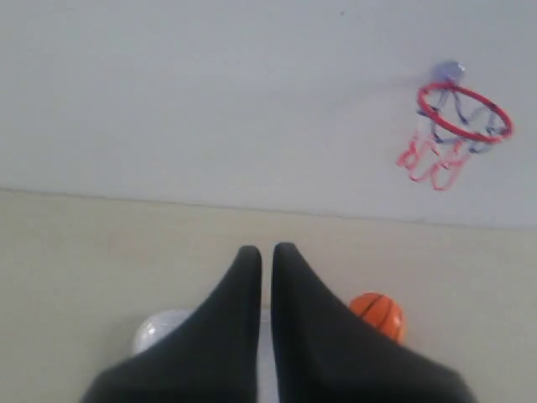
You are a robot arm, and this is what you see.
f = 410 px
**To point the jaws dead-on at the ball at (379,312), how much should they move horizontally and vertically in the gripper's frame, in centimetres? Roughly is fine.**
Go 11 centimetres to the right and 19 centimetres down.

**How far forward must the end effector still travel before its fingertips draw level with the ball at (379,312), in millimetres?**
Around 235 millimetres forward.

